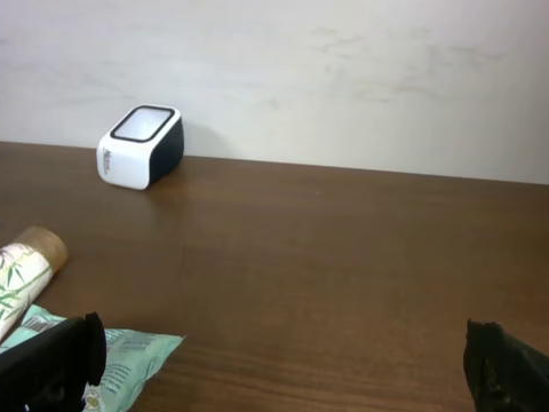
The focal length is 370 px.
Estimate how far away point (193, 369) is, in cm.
28.0
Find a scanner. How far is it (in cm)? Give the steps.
Pixel: (143, 145)
Opposite edges: (97, 147), (183, 147)
Span in pixels = 183 - 97 = 86 px
Real span ~ 12.5 cm
Distance from the camera = focal length * real span / span in pixels = 370 * 12.5 / 86 = 53.8 cm
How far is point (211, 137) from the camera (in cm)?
63.3
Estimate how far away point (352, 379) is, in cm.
27.6
